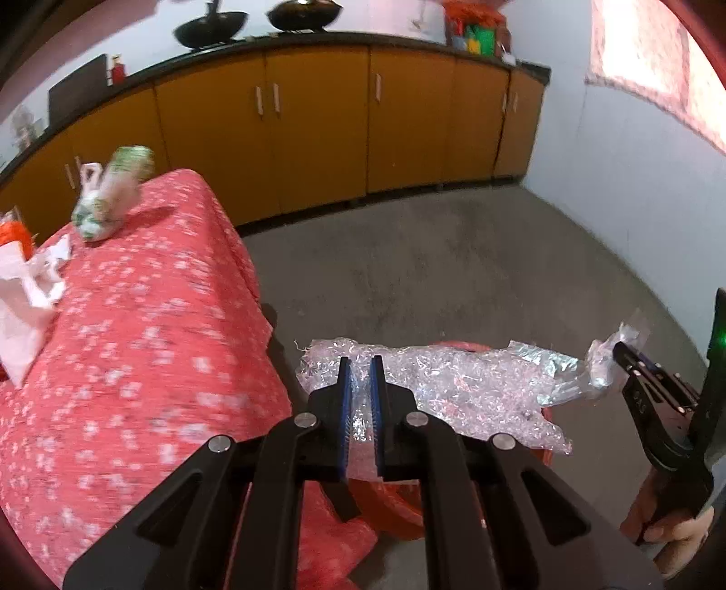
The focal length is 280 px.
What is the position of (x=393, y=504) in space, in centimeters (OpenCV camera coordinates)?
(3.5, 23.7, 25.0)

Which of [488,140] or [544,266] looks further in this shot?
[488,140]

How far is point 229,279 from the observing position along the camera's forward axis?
310 millimetres

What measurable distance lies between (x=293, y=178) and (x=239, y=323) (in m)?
0.885

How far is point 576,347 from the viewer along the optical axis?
2.282 feet

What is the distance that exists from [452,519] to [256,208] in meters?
1.130

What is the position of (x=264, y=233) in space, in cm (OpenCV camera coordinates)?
(-40.2, -25.3, 108.5)

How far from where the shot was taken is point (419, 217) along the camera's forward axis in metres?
1.177

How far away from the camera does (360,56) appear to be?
2.392 feet

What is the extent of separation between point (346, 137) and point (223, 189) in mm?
507

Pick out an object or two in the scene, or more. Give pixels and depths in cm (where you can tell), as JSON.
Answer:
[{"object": "crumpled green-and-white bag", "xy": [111, 194]}, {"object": "red cloth", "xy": [135, 341], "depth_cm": 13.1}]

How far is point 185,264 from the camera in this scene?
0.611 feet

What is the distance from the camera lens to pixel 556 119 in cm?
109.9

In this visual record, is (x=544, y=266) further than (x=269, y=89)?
Yes

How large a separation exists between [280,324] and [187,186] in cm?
52.6

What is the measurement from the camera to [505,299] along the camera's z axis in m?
0.847

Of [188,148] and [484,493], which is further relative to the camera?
[188,148]

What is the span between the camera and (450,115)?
1.035m
